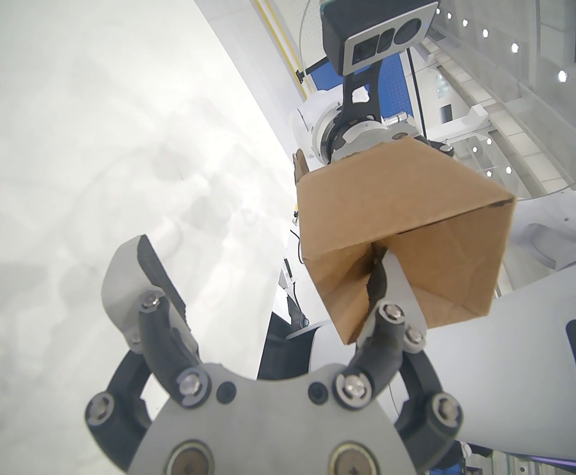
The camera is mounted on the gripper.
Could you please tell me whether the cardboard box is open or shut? Open at one end
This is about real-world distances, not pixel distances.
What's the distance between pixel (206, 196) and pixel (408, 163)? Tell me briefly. Straight-line distance, pixel (206, 196) to pixel (408, 163): 31.5 centimetres.
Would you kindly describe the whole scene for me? A two-fingered gripper reaches in from the bottom of the view, with its right finger at the opening of a brown cardboard box. Behind the box is what looks like another robot arm with a dark, boxy device mounted on it. A broad white surface fills the left side, and a bright room with rows of small ceiling lights is visible at the upper right.
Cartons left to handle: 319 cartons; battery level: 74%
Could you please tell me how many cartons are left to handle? There are 319 cartons left to handle.
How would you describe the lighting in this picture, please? The scene is brightly lit, with the pale surface on the left looking almost washed out.
